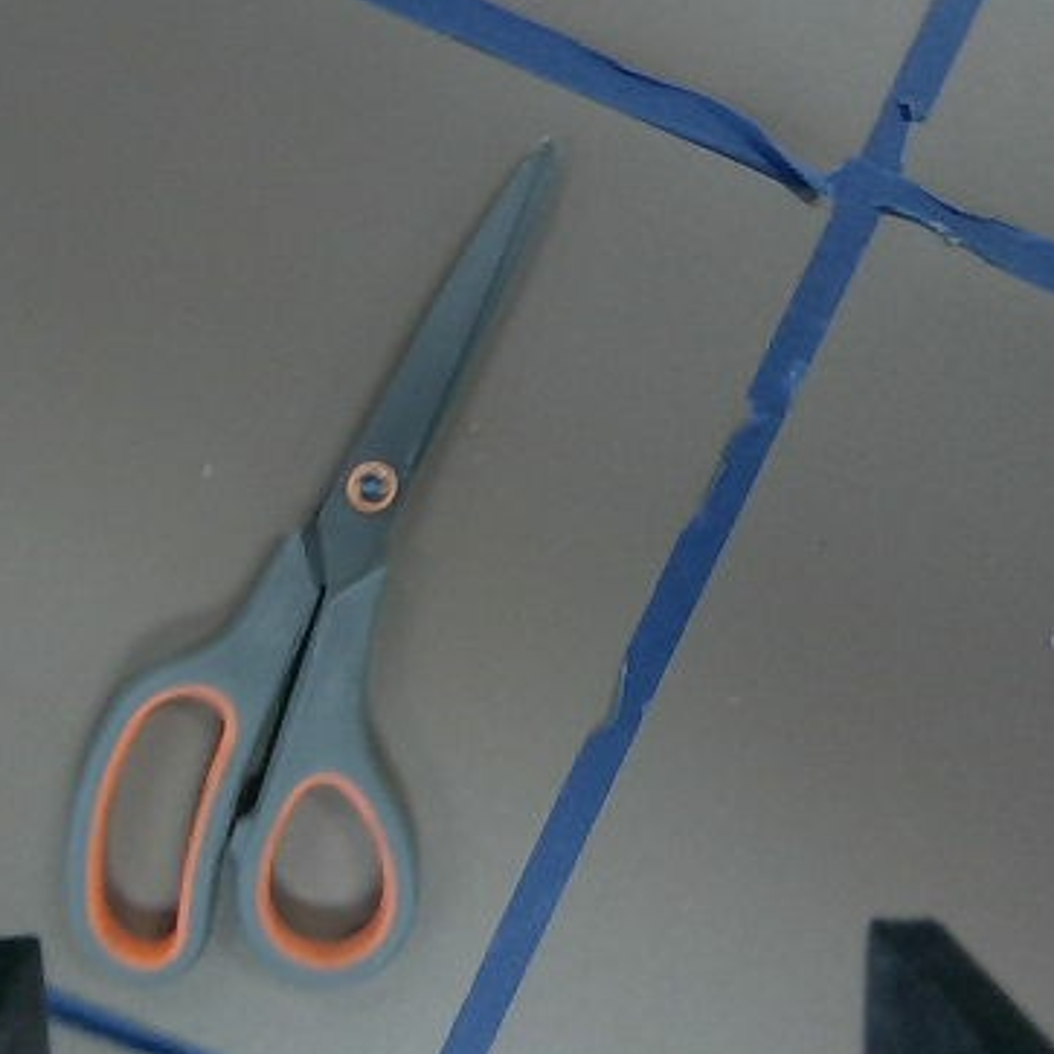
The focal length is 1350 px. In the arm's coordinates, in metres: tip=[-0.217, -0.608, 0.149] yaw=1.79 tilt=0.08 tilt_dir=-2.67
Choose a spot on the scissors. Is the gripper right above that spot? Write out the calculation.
Scissors: at (277, 680)
Where the gripper would land: (418, 708)
Gap right in the image ~ -0.031 m
Gap up in the image ~ 0.009 m
Image right, in the arm's axes = (cos(yaw), sin(yaw)) = (cos(1.79), sin(1.79)) = (-0.217, 0.976)
Image up, in the arm's axes = (-sin(yaw), cos(yaw)) = (-0.976, -0.217)
Move = gap right * image right + gap up * image up = -0.031 * (-0.217, 0.976) + 0.009 * (-0.976, -0.217) = (-0.002, -0.032) m
Goal = tip + move = (-0.217, -0.608) + (-0.002, -0.032) = (-0.219, -0.640) m
Distance to move = sqrt((-0.002)**2 + (-0.032)**2) = 0.032 m
Lined up (within 0.02 m)? 0.032 >= 0.02, so no
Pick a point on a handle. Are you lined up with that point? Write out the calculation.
Handle: at (323, 747)
Where the gripper would land: (418, 708)
Gap right in the image ~ -0.021 m
Gap up in the image ~ -0.006 m
Image right, in the arm's axes = (cos(yaw), sin(yaw)) = (cos(1.79), sin(1.79)) = (-0.217, 0.976)
Image up, in the arm's axes = (-sin(yaw), cos(yaw)) = (-0.976, -0.217)
Move = gap right * image right + gap up * image up = -0.021 * (-0.217, 0.976) + (-0.006) * (-0.976, -0.217) = (0.010, -0.019) m
Goal = tip + move = (-0.217, -0.608) + (0.010, -0.019) = (-0.207, -0.627) m
Distance to move = sqrt(0.010**2 + (-0.019)**2) = 0.021 m
Lined up (within 0.02 m)? 0.021 >= 0.02, so no
